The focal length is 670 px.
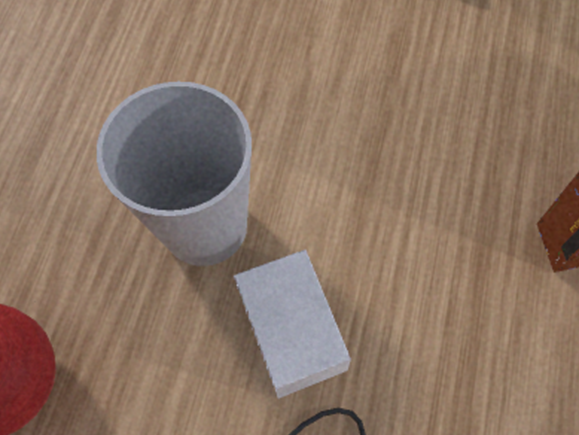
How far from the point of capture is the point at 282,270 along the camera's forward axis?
0.409 meters

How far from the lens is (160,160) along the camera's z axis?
1.389 feet

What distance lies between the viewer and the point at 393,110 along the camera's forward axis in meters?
0.496

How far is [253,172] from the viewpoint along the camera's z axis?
47.9cm

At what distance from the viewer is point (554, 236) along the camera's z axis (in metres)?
0.430

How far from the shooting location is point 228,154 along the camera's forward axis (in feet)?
1.365

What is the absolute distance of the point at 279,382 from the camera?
382 mm

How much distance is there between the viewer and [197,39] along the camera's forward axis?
0.526m
